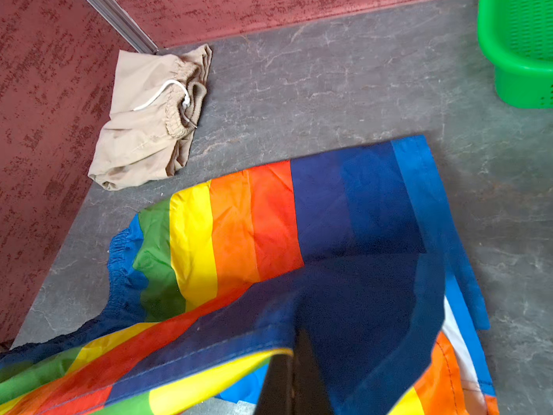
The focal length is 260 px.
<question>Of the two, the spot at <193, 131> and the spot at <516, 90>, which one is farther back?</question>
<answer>The spot at <193, 131>.</answer>
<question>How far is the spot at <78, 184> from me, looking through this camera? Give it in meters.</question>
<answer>0.66 m.</answer>
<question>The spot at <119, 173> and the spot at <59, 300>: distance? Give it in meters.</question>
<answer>0.25 m.</answer>
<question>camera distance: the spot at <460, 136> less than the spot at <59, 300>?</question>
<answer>Yes.</answer>
